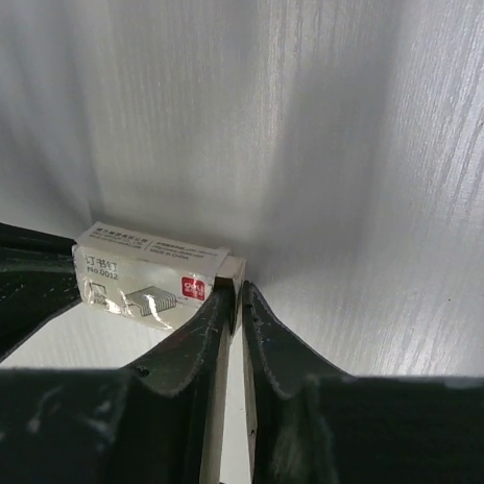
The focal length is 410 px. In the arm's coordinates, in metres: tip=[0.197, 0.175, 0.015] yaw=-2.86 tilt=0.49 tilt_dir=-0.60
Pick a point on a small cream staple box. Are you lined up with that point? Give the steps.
Small cream staple box: pixel (151, 280)
Where the gripper would land: (234, 292)
Error right in the image ≈ -0.025 m
Error up in the image ≈ 0.008 m
Image right, in the arm's axes = (cos(yaw), sin(yaw)) = (cos(-2.86), sin(-2.86)) = (-0.961, -0.278)
Image up, in the arm's axes = (-sin(yaw), cos(yaw)) = (0.278, -0.961)
Move = error right * image right + error up * image up = -0.025 * (-0.961, -0.278) + 0.008 * (0.278, -0.961) = (0.026, -0.001) m
Goal = tip + move = (0.197, 0.175) + (0.026, -0.001) = (0.223, 0.174) m
Distance to move = sqrt(0.026^2 + (-0.001)^2) = 0.026 m
Lined up (within 0.02 m)? 0.026 >= 0.02, so no
